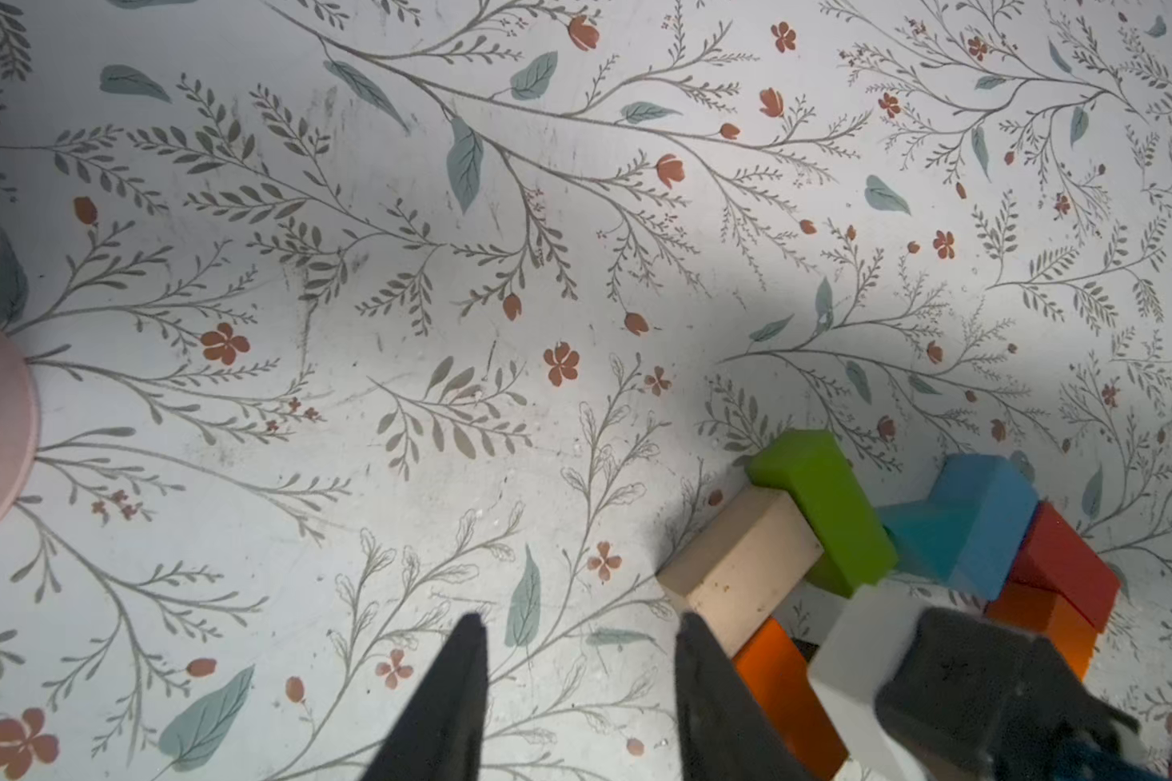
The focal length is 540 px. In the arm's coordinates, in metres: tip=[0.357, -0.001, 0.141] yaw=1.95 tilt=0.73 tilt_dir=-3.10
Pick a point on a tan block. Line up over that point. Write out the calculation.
Tan block: pixel (739, 570)
Going straight down, the gripper lands at: (489, 539)
Offset right in the image ≈ 0.093 m
Offset up in the image ≈ -0.010 m
Image right, in the arm's axes = (cos(yaw), sin(yaw)) = (cos(1.95), sin(1.95)) = (-0.370, 0.929)
Image up, in the arm's axes = (-sin(yaw), cos(yaw)) = (-0.929, -0.370)
Move = offset right × image right + offset up × image up = 0.093 × (-0.370, 0.929) + (-0.010) × (-0.929, -0.370) = (-0.025, 0.090) m
Goal = tip + move = (0.357, -0.001) + (-0.025, 0.090) = (0.332, 0.089) m
Distance to move = √((-0.025)² + 0.090²) = 0.093 m
Lined up already (within 0.02 m)? 0.093 ≥ 0.02, so no
